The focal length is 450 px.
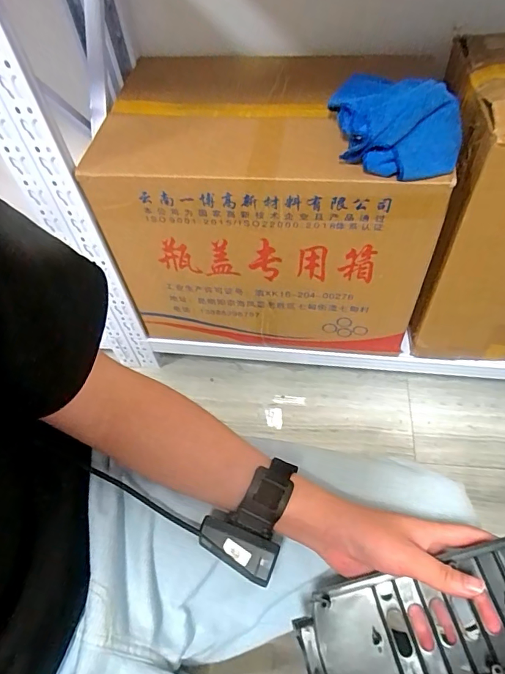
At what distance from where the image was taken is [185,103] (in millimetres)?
836

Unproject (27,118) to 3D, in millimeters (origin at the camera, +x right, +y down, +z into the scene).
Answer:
(-323, -314, 650)

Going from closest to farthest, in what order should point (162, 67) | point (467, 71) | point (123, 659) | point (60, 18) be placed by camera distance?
1. point (123, 659)
2. point (467, 71)
3. point (60, 18)
4. point (162, 67)

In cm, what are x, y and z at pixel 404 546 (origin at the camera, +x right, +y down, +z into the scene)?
(11.9, 16.5, 35.5)

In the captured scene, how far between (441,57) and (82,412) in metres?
0.883

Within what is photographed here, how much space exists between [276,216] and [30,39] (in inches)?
18.77

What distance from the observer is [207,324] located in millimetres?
1003

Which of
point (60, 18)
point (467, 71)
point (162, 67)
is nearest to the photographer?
point (467, 71)

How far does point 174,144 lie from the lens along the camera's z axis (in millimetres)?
759

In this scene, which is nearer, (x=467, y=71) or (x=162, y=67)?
(x=467, y=71)

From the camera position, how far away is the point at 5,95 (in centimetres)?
62.6

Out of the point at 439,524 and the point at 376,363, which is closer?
the point at 439,524

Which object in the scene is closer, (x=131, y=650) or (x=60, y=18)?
(x=131, y=650)

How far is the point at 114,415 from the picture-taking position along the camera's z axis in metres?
0.376

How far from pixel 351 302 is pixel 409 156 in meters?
0.310

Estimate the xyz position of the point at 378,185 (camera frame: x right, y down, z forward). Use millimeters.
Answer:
(183, -219, 655)

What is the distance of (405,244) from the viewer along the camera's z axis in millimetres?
740

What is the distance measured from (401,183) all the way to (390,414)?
2.017 ft

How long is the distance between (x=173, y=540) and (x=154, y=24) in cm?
103.4

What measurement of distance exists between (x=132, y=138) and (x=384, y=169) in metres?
0.426

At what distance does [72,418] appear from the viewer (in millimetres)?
366

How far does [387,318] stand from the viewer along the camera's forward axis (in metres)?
0.911

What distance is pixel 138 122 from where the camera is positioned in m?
0.808
